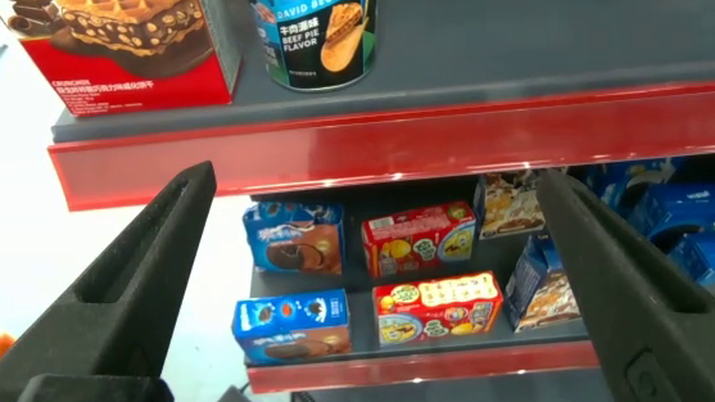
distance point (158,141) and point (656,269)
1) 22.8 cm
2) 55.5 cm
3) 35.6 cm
1)

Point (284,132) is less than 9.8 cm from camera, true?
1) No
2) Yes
1)

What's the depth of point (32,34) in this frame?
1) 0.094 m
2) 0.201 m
2)

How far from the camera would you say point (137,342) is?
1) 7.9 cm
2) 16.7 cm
1)

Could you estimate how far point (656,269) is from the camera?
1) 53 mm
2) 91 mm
2)

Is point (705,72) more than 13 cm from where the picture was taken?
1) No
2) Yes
2)

